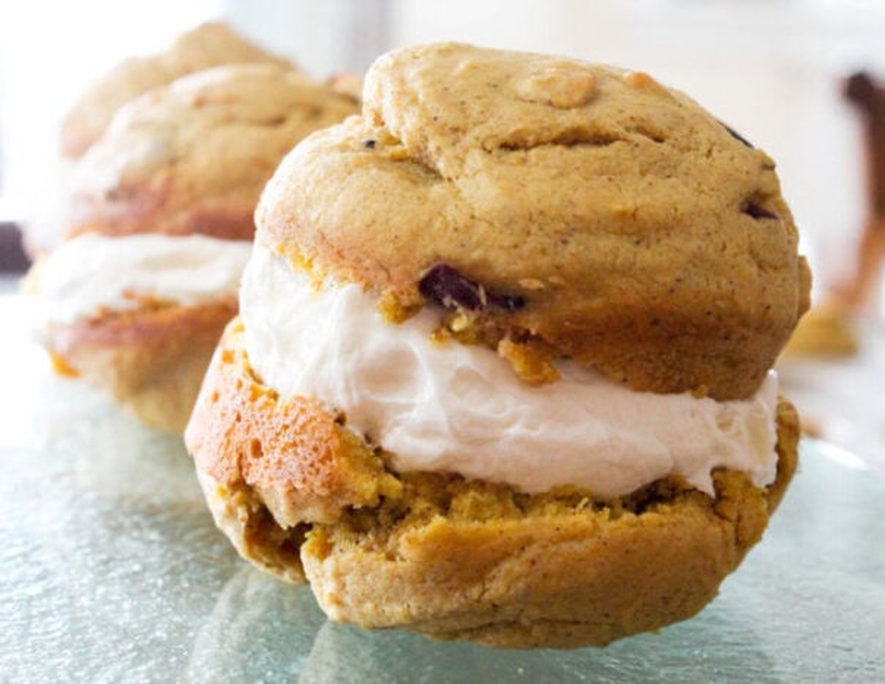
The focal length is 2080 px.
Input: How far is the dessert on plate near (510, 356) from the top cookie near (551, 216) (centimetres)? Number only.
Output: 1.7
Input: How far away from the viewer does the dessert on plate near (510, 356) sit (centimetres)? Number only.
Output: 24.5
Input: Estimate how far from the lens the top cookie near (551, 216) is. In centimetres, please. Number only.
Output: 24.3
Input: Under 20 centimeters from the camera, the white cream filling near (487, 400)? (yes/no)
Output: No
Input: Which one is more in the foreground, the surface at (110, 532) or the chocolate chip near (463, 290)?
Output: chocolate chip near (463, 290)
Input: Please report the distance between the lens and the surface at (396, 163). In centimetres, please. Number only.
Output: 25.4
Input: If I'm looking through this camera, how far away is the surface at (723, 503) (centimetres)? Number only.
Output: 26.0
